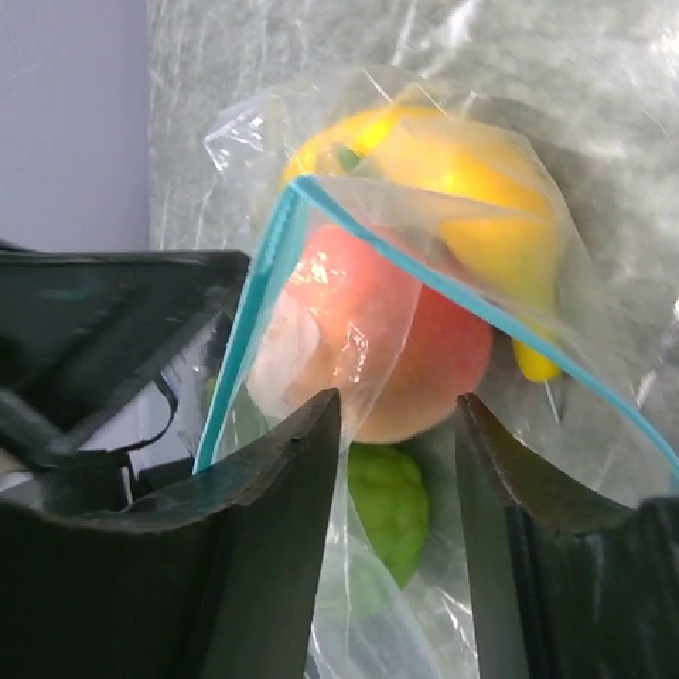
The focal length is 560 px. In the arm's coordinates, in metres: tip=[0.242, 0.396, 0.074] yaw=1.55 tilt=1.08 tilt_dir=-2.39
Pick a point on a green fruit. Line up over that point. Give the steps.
Green fruit: pixel (386, 488)
Going straight down, the gripper lands at: (525, 376)
Gap right in the image ≈ -0.054 m
Gap up in the image ≈ -0.055 m
Image right, in the arm's axes = (cos(yaw), sin(yaw)) = (cos(1.55), sin(1.55)) = (0.021, 1.000)
Image up, in the arm's axes = (-sin(yaw), cos(yaw)) = (-1.000, 0.021)
Move = gap right × image right + gap up × image up = -0.054 × (0.021, 1.000) + (-0.055) × (-1.000, 0.021) = (0.054, -0.055) m
New position = tip + move = (0.242, 0.396) + (0.054, -0.055) = (0.296, 0.341) m
Length of the move = √(0.054² + (-0.055)²) = 0.077 m
Lined up already (within 0.02 m)? 0.077 ≥ 0.02, so no
